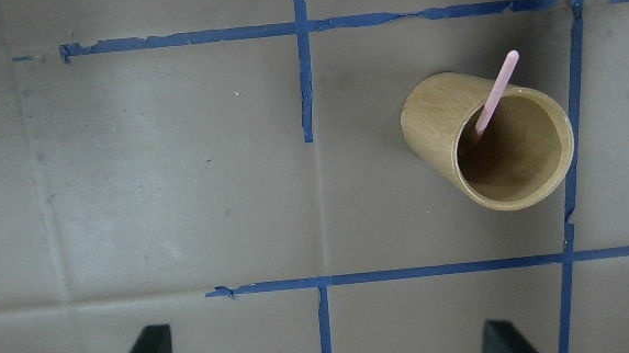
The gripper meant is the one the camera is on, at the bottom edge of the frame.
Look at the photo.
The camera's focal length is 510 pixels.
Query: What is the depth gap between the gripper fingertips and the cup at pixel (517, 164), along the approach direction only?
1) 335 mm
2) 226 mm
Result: 2)
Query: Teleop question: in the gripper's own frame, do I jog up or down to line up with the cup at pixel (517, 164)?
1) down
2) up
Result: 2)
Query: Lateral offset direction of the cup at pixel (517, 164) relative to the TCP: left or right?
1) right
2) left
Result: 1)
